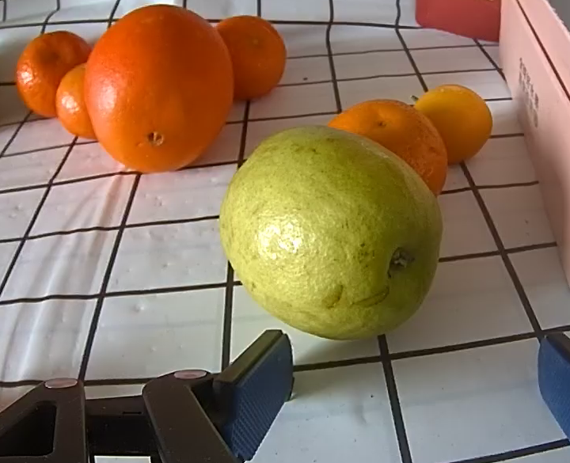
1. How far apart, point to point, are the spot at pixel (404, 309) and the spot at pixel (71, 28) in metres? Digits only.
0.293
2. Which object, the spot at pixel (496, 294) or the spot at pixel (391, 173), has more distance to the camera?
spot at pixel (496, 294)
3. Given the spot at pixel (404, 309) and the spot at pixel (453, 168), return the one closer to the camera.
spot at pixel (404, 309)
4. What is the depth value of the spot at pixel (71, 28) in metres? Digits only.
0.342
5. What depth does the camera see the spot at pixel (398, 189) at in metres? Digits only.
0.147
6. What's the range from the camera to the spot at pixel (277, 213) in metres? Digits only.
0.147
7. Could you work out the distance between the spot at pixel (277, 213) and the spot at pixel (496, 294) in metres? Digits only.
0.081
